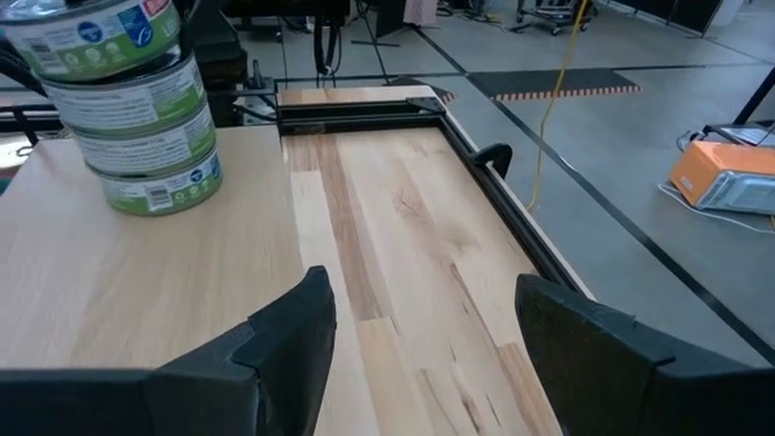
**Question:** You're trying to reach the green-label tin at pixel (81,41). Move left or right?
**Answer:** Left, that's it.

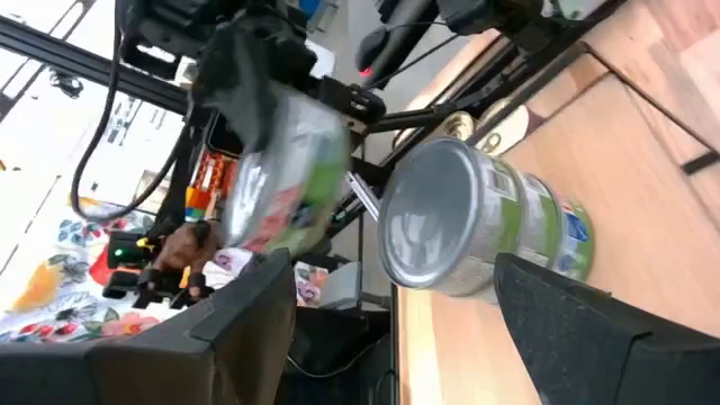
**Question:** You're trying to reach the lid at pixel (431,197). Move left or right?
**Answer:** Right, that's it.

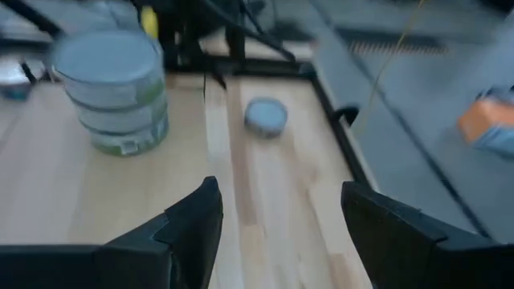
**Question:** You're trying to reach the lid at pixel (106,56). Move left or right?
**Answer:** Left, that's it.

